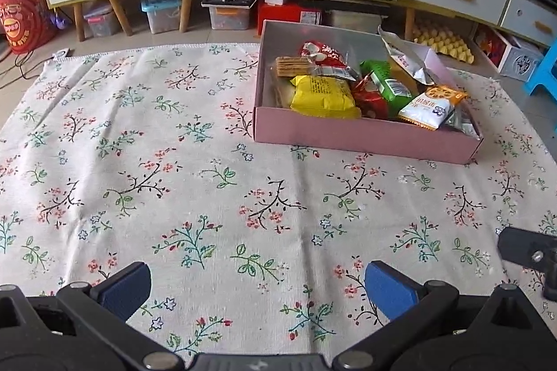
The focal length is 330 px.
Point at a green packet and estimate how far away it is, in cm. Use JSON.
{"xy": [392, 89], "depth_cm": 32.3}
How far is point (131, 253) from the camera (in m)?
0.250
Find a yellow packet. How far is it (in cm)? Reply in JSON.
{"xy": [325, 97], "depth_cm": 27.4}
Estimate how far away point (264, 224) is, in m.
0.269
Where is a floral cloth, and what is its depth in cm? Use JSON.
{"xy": [125, 157], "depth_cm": 31.2}
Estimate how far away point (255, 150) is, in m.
0.320
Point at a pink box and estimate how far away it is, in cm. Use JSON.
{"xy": [276, 125], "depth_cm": 30.7}
